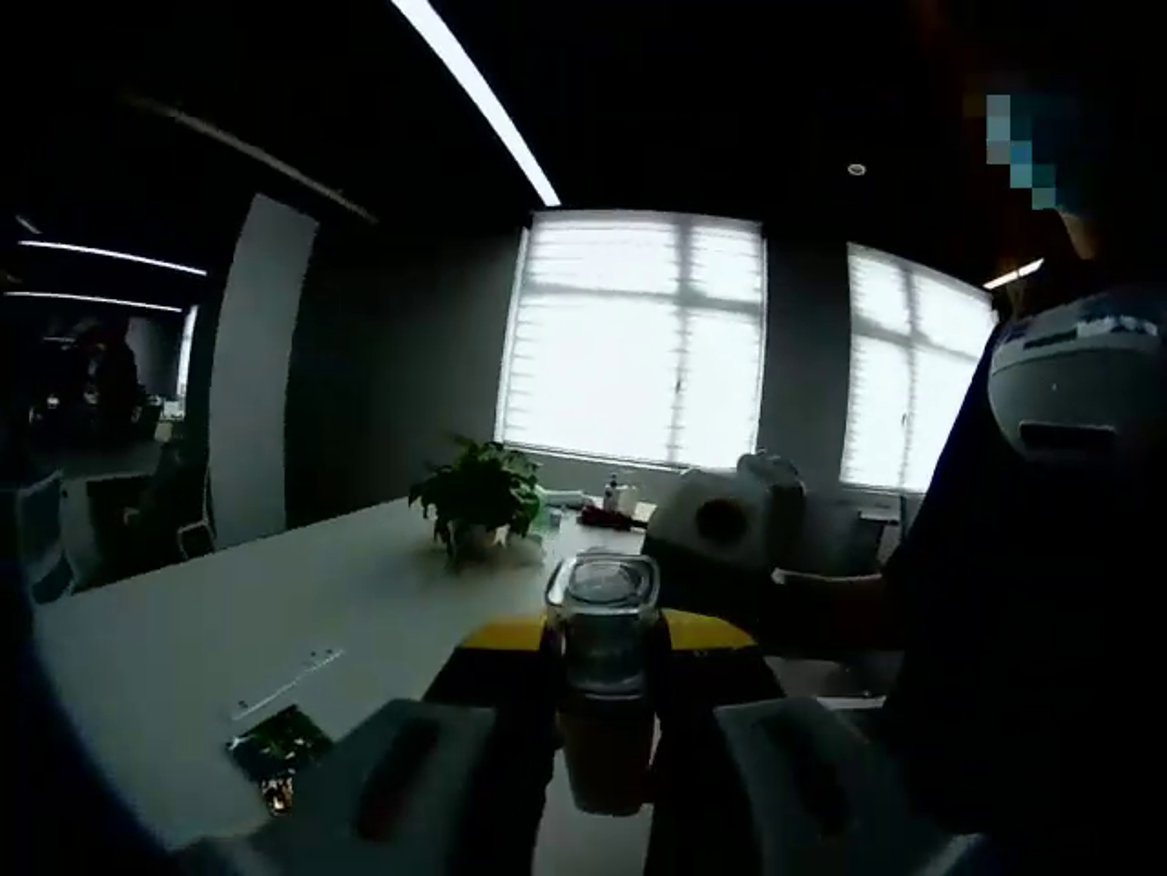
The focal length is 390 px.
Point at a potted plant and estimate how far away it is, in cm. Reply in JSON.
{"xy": [480, 493], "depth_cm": 104.4}
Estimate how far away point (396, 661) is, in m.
0.54
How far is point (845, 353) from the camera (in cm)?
216.3
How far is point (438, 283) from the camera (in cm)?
263.6
